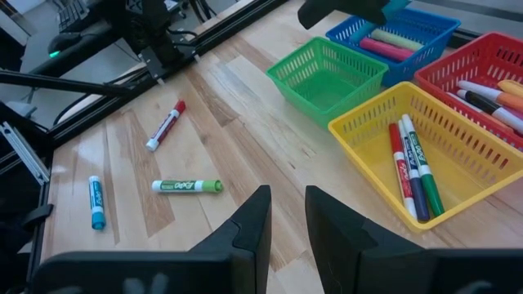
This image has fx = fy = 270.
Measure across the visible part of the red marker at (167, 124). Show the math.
Actual span ~ 11.9 cm
Edges: (149, 149), (184, 102)
Span in pixels = sqrt((184 - 149)**2 + (149 - 102)**2) = 59 px
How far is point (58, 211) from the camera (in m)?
0.484
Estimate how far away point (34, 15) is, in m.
4.084
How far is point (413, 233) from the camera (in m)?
0.267
